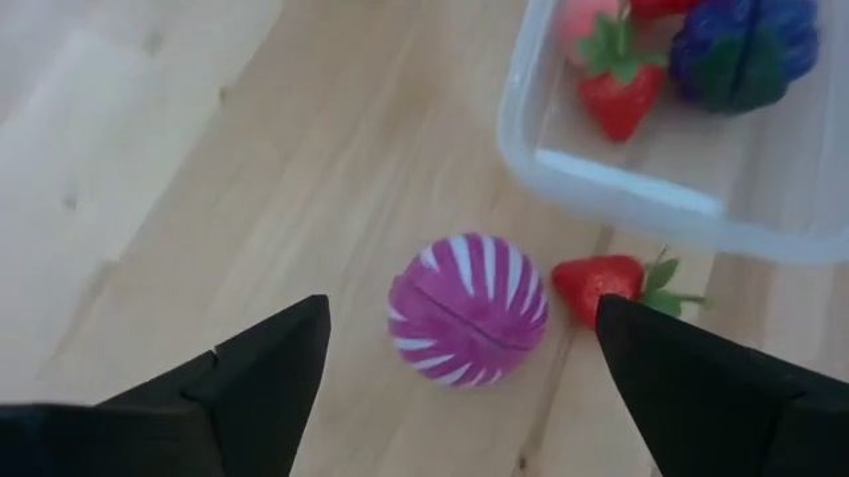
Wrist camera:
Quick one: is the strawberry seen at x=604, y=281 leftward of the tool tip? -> No
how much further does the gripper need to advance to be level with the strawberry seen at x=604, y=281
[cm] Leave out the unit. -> 4.7
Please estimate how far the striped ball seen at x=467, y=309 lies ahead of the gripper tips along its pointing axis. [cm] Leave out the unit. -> 2.4
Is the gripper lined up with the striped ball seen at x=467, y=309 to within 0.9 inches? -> Yes
